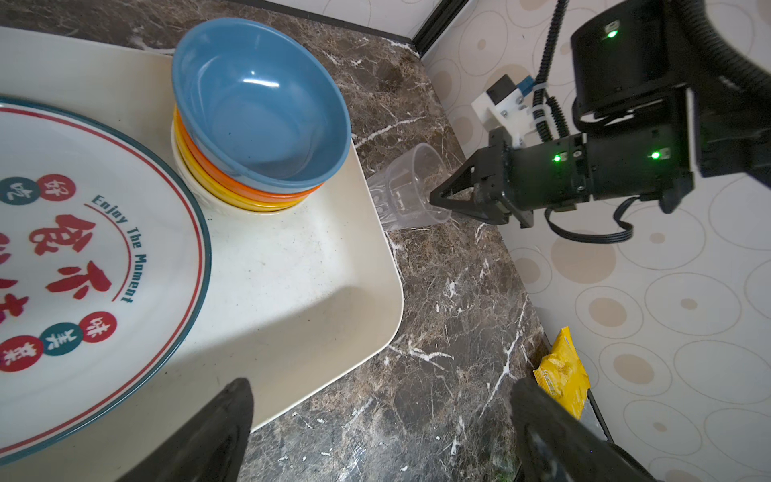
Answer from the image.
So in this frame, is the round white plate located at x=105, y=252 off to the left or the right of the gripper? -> left
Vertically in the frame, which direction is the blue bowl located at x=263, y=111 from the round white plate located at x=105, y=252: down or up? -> up
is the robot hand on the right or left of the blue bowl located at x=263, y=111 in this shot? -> right
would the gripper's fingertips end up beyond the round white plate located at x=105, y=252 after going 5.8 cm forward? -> no
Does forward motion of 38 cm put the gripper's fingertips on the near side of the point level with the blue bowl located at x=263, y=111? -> no
